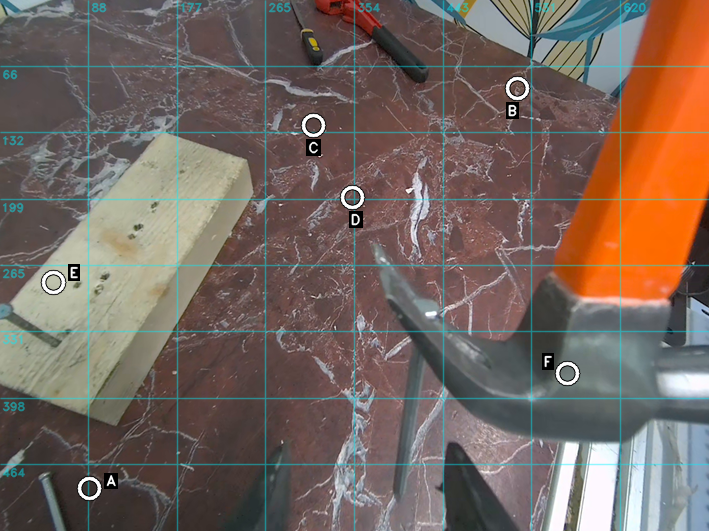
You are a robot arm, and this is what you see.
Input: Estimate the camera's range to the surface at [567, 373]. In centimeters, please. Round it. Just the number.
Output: 8
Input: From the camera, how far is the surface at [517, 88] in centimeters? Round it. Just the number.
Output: 49
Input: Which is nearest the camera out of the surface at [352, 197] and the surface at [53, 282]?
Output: surface at [53, 282]
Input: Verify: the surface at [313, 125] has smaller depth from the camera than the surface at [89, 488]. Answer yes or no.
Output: No
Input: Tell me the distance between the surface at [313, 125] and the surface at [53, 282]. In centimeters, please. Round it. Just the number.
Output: 27
